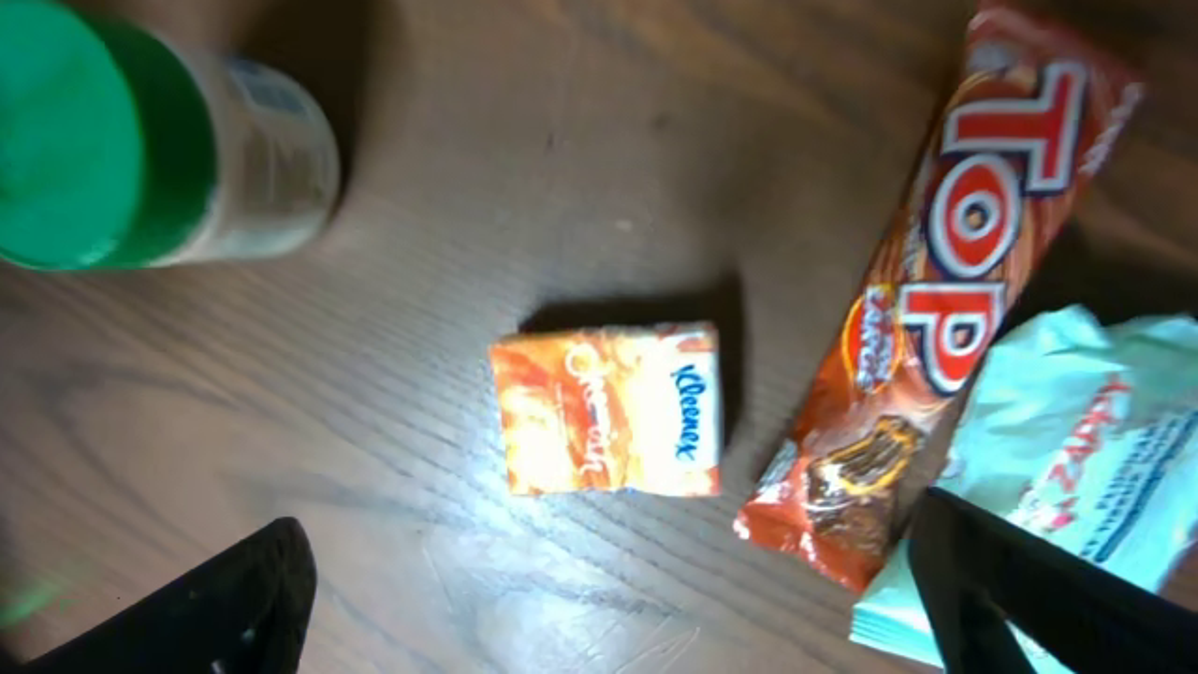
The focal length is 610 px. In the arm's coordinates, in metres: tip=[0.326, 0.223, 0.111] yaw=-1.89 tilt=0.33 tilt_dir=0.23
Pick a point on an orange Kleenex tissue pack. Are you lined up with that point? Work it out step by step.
Orange Kleenex tissue pack: pixel (609, 390)
Spot straight below the gripper: (648, 408)
Gap right in the picture ≈ -0.012 m
Gap up in the picture ≈ 0.004 m
Picture right, in the arm's axes = (cos(yaw), sin(yaw)) = (cos(-1.89), sin(-1.89)) = (-0.314, -0.949)
Picture up, in the arm's axes = (-sin(yaw), cos(yaw)) = (0.949, -0.314)
Move = gap right · picture right + gap up · picture up = -0.012 · (-0.314, -0.949) + 0.004 · (0.949, -0.314) = (0.008, 0.010) m
Target = tip + move = (0.326, 0.223) + (0.008, 0.010) = (0.334, 0.233) m
Length of the move = √(0.008² + 0.010²) = 0.013 m
Lined up (within 0.02 m)? 0.013 < 0.02, so yes
